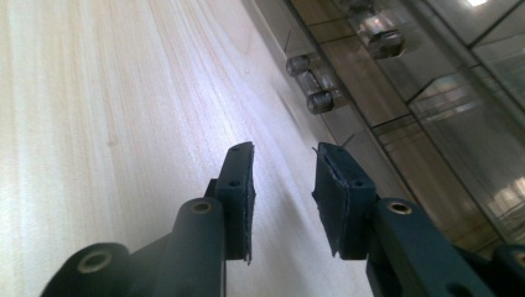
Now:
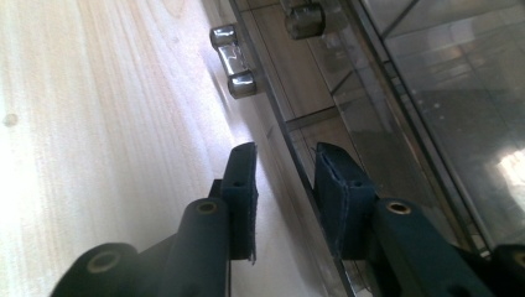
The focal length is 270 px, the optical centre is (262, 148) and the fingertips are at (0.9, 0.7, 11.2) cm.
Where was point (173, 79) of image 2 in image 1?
[249, 102]
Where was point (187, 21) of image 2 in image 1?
[255, 57]
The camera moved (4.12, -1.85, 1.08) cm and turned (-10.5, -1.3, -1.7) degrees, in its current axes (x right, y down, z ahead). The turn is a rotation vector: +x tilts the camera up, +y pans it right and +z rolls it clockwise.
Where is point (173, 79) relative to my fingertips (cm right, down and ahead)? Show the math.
Same point in image 1: (249, 102)
Lens distortion: small
Without the rotation = (249, 102) rotated by (10.5, 1.3, 1.7) degrees = (257, 49)
Disparity in x = 257 - 173 = 84 px
Pixels from centre = 257 - 262 = -5 px
Depth = (focal length × move right - pixels from centre × move ahead) / disparity = (270 × 4.12 - (-5) × 1.08) / 84 = (1112.4 - (-5.4)) / 84 = 1117.8 / 84 = 13.3 cm
Right of the camera = (x - centre x) × depth / focal length = (173 - 262) × 13.3 / 270 = -4.4 cm
Down from the camera = (y - centre y) × depth / focal length = (79 - 148) × 13.3 / 270 = -3.4 cm
Offset = (right, down, depth) - fingertips = (-4.4, -3.4, 13.3) - (0.9, 0.7, 11.2) = (-5.3, -4.1, 2.1) cm
Is that point where the fingertips would close? no
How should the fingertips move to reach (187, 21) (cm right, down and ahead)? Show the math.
Same point in image 1: (255, 57)
Lens distortion: small
Without the rotation = (255, 57) rotated by (10.5, 1.3, 1.7) degrees = (265, -2)
Disparity in x = 265 - 187 = 78 px
Pixels from centre = 265 - 262 = 3 px
Depth = (focal length × move right - pixels from centre × move ahead) / disparity = (270 × 4.12 - 3 × 1.08) / 78 = (1112.4 - 3.24) / 78 = 1109.16 / 78 = 14.2 cm
Right of the camera = (x - centre x) × depth / focal length = (187 - 262) × 14.2 / 270 = -3.9 cm
Down from the camera = (y - centre y) × depth / focal length = (21 - 148) × 14.2 / 270 = -6.7 cm
Offset = (right, down, depth) - fingertips = (-3.9, -6.7, 14.2) - (0.9, 0.7, 11.2) = (-4.8, -7.4, 3.0) cm
Is that point where the fingertips would close? no
